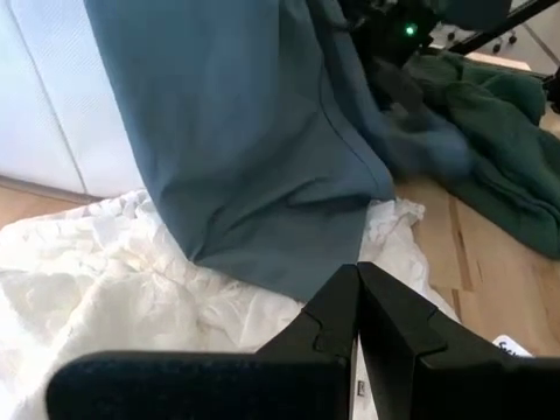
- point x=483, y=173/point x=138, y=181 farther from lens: point x=483, y=173
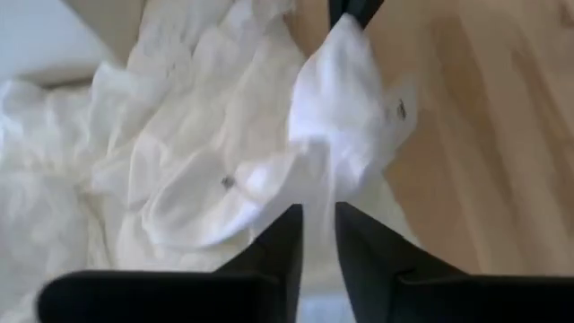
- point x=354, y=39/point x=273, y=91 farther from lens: point x=273, y=91
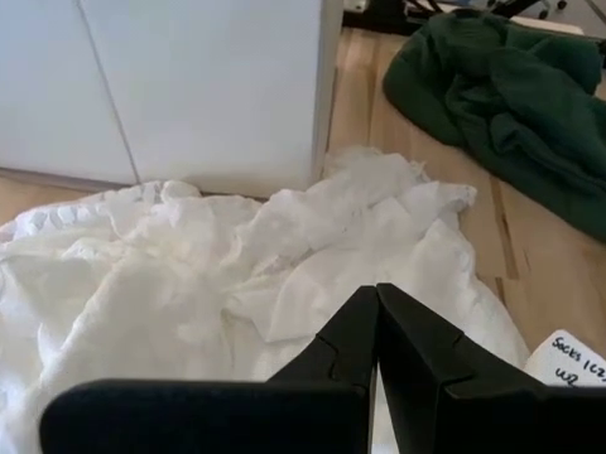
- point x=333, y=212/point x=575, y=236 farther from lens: point x=575, y=236
